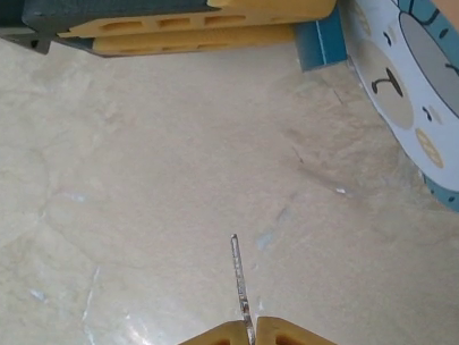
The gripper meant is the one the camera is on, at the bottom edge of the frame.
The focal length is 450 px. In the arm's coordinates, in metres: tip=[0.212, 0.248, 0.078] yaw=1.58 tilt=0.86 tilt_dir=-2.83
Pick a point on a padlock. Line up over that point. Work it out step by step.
Padlock: pixel (321, 45)
Spot straight below the gripper: (320, 342)
Offset right in the picture ≈ 0.017 m
Offset up in the picture ≈ 0.072 m
Picture right, in the arm's axes = (cos(yaw), sin(yaw)) = (cos(1.58), sin(1.58)) = (-0.009, 1.000)
Picture up, in the arm's axes = (-sin(yaw), cos(yaw)) = (-1.000, -0.009)
Move = offset right · picture right + offset up · picture up = 0.017 · (-0.009, 1.000) + 0.072 · (-1.000, -0.009) = (-0.072, 0.016) m
Target = tip + move = (0.212, 0.248) + (-0.072, 0.016) = (0.140, 0.264) m
Length of the move = √((-0.072)² + 0.016²) = 0.074 m
Lined up already (within 0.02 m)? 0.074 ≥ 0.02, so no
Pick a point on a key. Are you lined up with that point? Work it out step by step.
Key: pixel (241, 280)
Spot straight below the gripper: (320, 342)
Offset right in the picture ≈ -0.029 m
Offset up in the picture ≈ 0.021 m
Picture right, in the arm's axes = (cos(yaw), sin(yaw)) = (cos(1.58), sin(1.58)) = (-0.009, 1.000)
Picture up, in the arm's axes = (-sin(yaw), cos(yaw)) = (-1.000, -0.009)
Move = offset right · picture right + offset up · picture up = -0.029 · (-0.009, 1.000) + 0.021 · (-1.000, -0.009) = (-0.021, -0.029) m
Target = tip + move = (0.212, 0.248) + (-0.021, -0.029) = (0.191, 0.219) m
Length of the move = √((-0.021)² + (-0.029)²) = 0.036 m
Lined up (within 0.02 m)? 0.036 ≥ 0.02, so no
